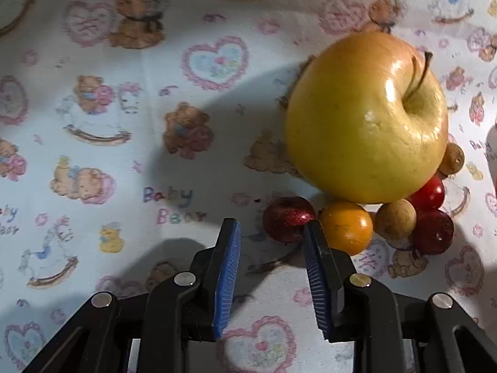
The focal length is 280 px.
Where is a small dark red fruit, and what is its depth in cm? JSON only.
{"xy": [286, 215], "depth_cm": 13.0}
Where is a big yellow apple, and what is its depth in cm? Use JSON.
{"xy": [366, 127], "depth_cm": 10.6}
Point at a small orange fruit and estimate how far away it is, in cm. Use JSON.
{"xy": [346, 223], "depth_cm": 12.3}
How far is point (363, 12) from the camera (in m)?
0.134
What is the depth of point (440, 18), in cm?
14.2
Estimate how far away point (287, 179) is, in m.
0.166
